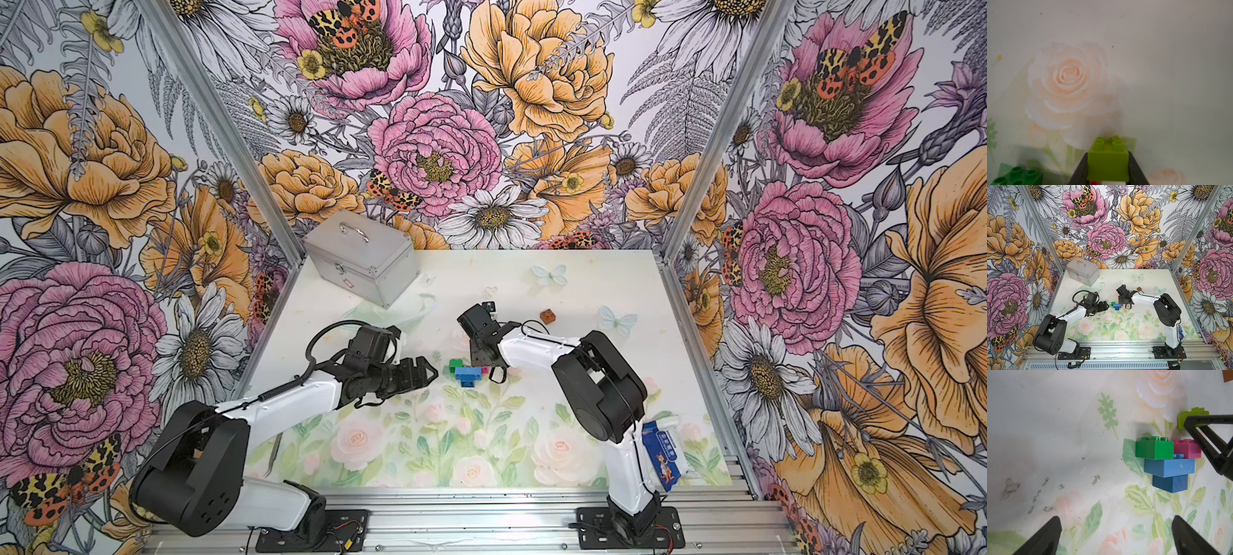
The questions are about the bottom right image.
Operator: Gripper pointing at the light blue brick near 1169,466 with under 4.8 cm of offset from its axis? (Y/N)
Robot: N.
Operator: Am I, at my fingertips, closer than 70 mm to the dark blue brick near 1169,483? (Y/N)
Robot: N.
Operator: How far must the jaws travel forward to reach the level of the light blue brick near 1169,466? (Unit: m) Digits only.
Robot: 0.064
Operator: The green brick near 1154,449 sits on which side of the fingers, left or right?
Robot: right
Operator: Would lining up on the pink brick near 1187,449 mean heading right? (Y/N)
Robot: Y.
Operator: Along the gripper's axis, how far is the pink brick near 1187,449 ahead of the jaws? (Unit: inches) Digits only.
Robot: 3.5
